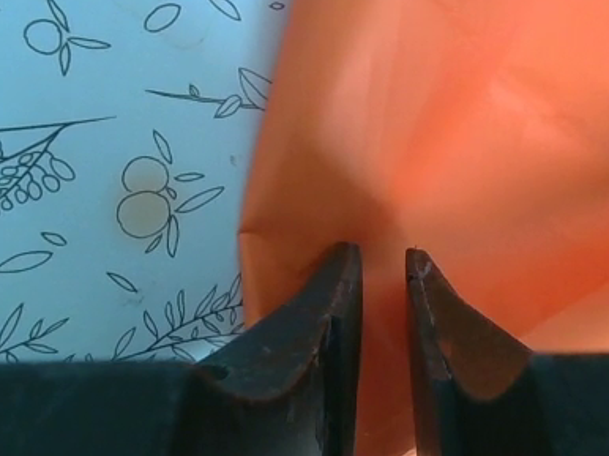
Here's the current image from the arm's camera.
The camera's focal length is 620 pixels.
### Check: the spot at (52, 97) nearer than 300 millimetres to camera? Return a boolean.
true

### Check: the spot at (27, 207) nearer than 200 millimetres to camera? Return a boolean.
true

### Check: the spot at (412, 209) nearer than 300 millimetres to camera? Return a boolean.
true

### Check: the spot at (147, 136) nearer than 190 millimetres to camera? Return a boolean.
true

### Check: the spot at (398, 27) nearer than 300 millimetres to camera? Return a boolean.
true

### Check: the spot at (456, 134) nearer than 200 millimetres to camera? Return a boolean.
true

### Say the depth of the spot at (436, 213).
157 millimetres

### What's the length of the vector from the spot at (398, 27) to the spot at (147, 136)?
59 millimetres

